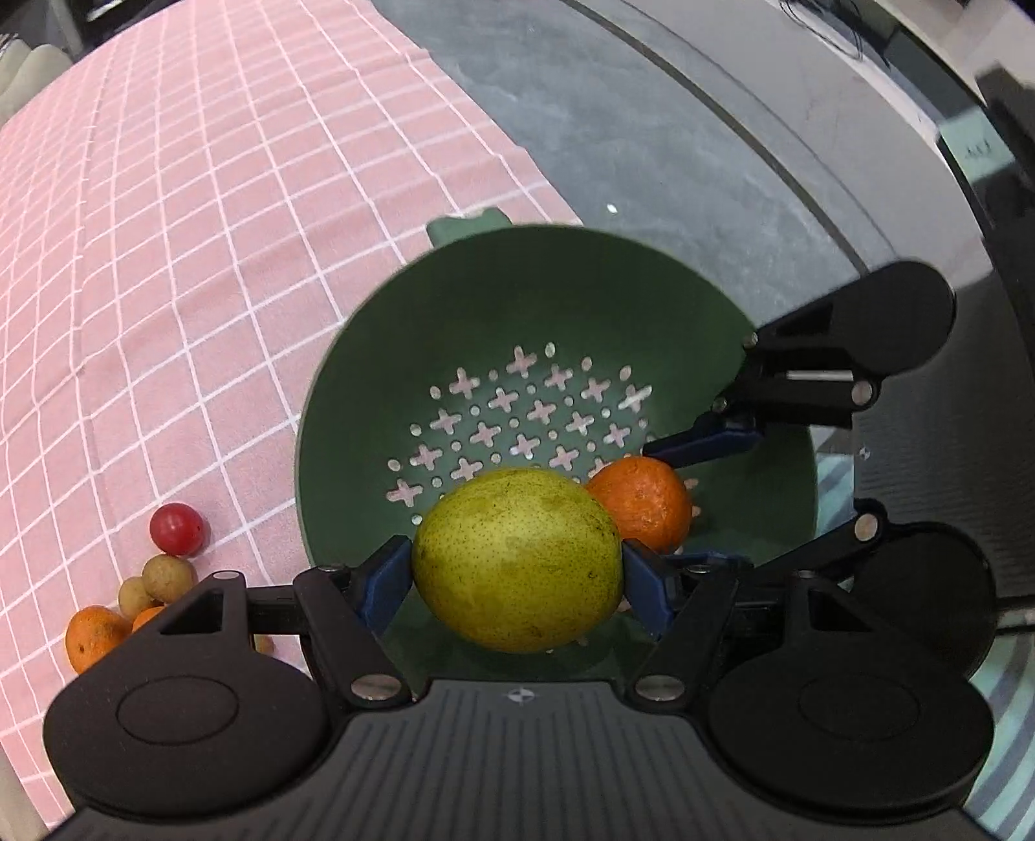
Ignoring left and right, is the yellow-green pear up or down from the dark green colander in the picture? Down.
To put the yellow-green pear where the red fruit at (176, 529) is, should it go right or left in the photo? Left.
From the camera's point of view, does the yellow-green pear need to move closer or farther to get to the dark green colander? Farther.
